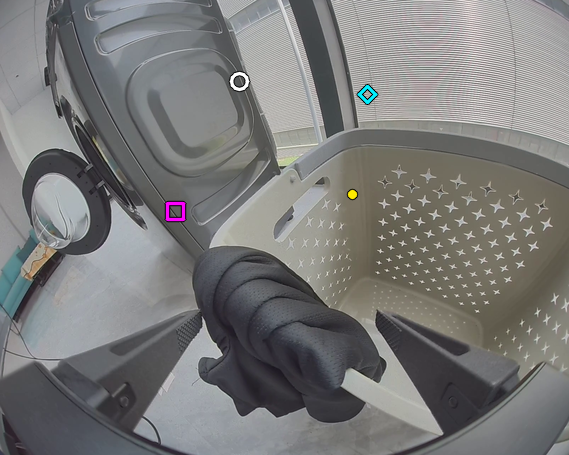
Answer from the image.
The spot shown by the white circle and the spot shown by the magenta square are 356 mm apart.
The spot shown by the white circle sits 379 mm from the camera.
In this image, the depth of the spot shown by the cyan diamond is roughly 498 mm.
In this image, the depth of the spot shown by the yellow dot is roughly 273 mm.
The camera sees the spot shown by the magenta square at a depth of 321 mm.
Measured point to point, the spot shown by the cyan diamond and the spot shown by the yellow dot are 484 mm apart.
